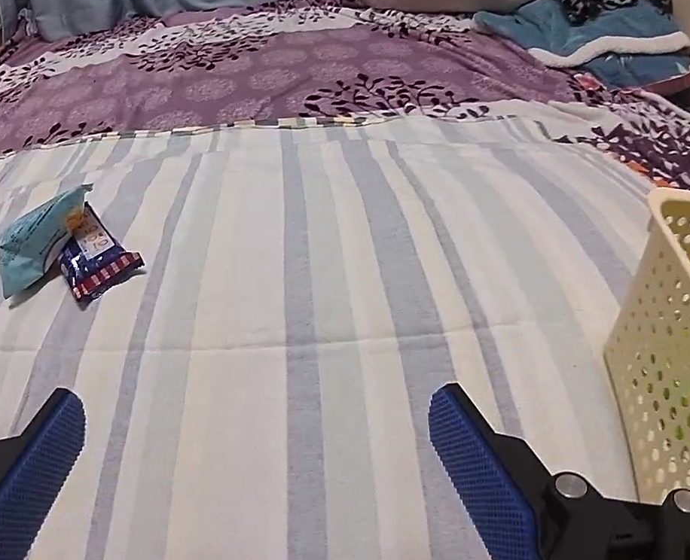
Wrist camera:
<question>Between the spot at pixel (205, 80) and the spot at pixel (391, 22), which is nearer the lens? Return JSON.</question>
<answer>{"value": "spot at pixel (205, 80)"}</answer>
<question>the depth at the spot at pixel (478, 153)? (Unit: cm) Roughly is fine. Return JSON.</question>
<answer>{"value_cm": 48}</answer>
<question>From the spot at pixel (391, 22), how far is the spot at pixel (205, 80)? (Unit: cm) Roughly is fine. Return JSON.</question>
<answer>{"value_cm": 54}</answer>
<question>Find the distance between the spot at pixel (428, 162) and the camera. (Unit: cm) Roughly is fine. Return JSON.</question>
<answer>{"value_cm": 45}</answer>
